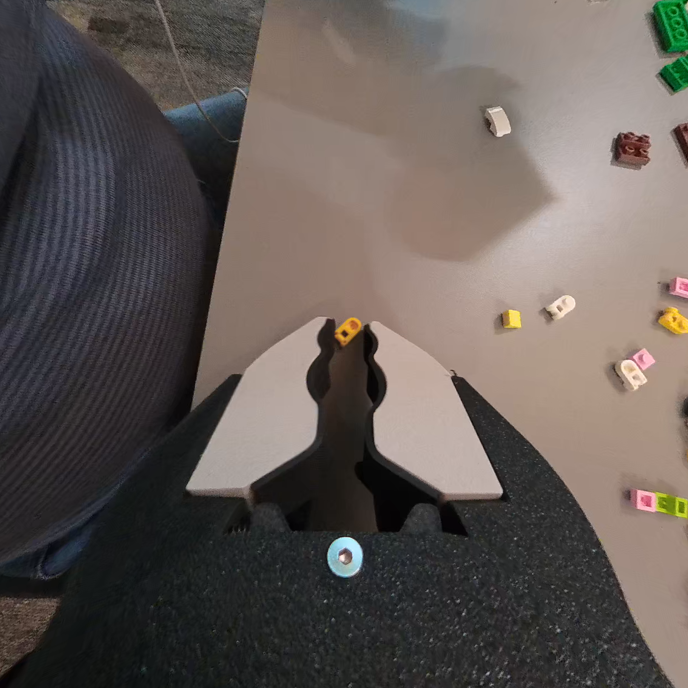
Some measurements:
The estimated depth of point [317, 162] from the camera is 16.2 cm.
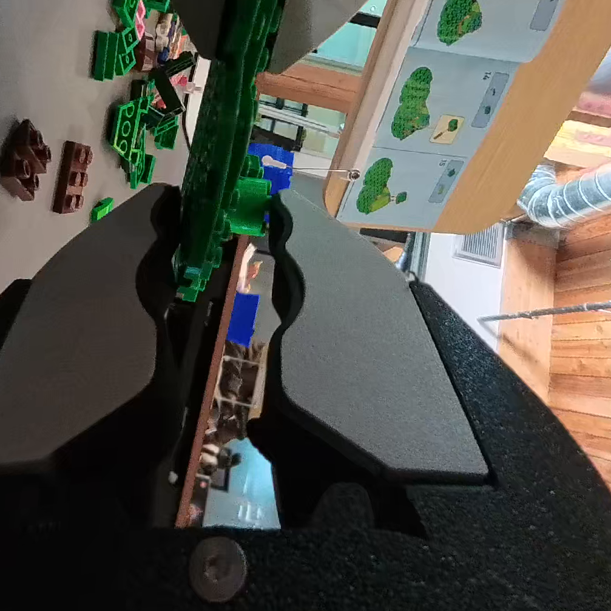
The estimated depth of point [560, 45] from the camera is 47.5 cm.
